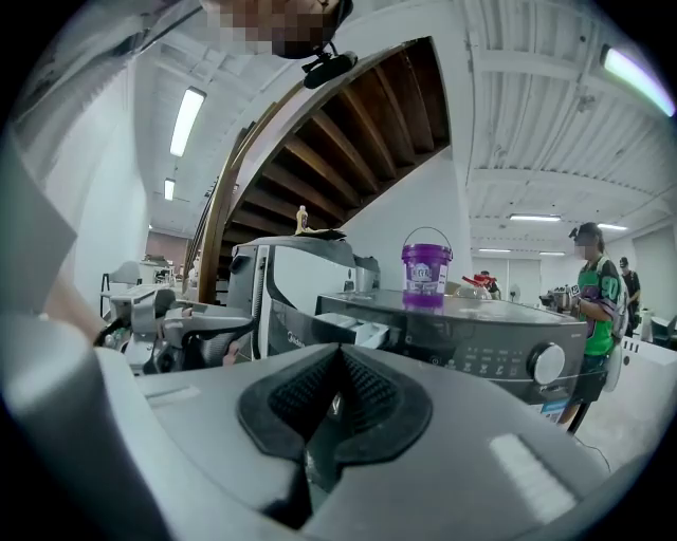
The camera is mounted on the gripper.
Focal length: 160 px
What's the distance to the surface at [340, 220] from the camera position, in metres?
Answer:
It's 1.992 metres away.
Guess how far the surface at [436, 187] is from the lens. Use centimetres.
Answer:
Roughly 152.6 centimetres.
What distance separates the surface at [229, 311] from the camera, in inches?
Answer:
Estimated at 6.1 inches.
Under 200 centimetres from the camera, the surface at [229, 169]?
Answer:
Yes.
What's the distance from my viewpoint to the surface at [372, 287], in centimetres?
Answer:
It's 142.3 centimetres away.
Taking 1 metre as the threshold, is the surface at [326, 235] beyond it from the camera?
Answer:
No.
